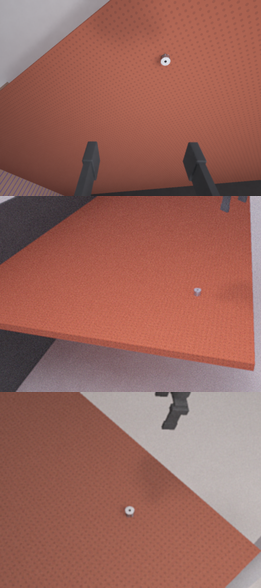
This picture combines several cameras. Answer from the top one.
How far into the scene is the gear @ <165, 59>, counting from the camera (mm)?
Approx. 387 mm
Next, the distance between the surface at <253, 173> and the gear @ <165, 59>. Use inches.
Approx. 32 in
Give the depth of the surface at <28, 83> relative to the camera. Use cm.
Approx. 53 cm
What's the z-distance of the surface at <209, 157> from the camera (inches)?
Approx. 28 in
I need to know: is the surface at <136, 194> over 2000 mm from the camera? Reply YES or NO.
NO
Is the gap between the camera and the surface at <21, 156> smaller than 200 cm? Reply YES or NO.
YES
